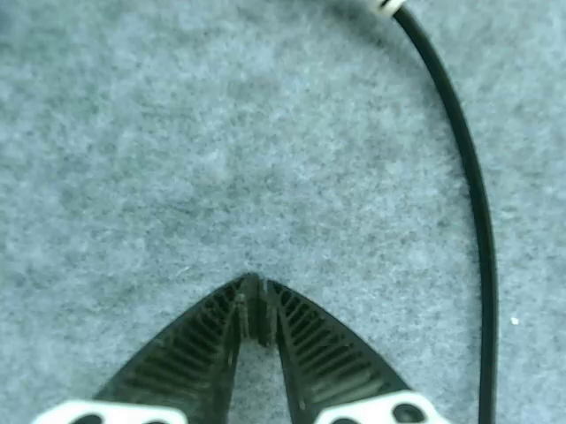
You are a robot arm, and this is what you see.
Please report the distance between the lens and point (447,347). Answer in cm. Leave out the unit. 12.3
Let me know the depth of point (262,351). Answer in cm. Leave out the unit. 12.0
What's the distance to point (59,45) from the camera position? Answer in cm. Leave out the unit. 10.4
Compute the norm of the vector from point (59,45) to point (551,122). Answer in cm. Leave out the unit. 13.5
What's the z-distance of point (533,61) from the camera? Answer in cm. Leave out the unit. 11.0
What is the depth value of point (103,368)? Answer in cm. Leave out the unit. 11.8
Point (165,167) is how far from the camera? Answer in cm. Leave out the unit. 11.0
